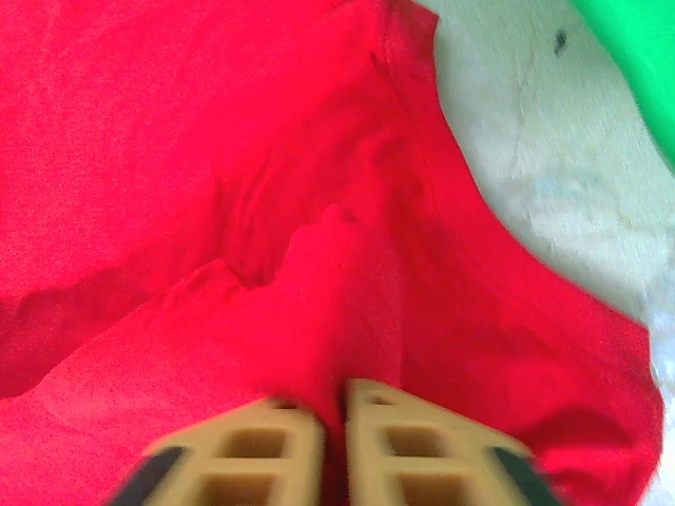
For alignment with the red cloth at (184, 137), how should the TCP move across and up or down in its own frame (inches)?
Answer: 3.4 to the left, 1.0 up
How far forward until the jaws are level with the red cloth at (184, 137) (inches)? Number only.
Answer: 6.3
